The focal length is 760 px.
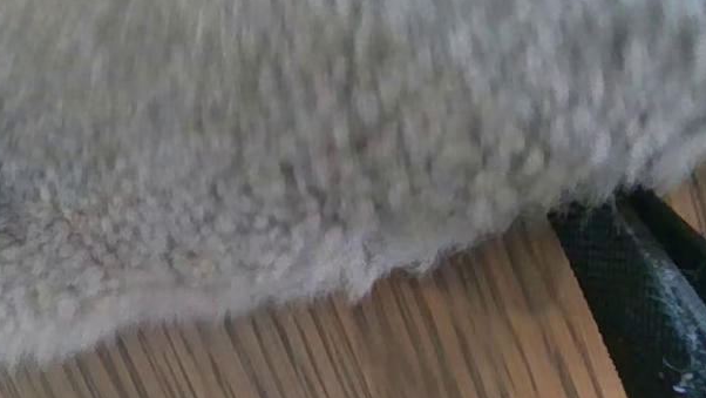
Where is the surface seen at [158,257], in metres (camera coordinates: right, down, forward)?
(-0.029, 0.009, 0.109)

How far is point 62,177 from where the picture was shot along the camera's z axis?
106 mm

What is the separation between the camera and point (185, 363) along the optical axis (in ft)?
0.433

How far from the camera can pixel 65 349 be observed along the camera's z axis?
0.440 ft

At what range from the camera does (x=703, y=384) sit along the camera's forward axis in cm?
8.2

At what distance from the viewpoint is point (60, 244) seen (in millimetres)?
109

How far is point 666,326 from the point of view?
0.088m

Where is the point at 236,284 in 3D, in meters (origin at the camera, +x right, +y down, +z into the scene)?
(-0.018, 0.013, 0.111)

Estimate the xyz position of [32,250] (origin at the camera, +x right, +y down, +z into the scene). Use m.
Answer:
(-0.049, 0.008, 0.110)

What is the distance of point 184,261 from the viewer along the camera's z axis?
10.9 cm

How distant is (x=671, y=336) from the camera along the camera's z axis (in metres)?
0.087

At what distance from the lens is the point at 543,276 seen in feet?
0.385

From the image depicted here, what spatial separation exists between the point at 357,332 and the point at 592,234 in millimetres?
41
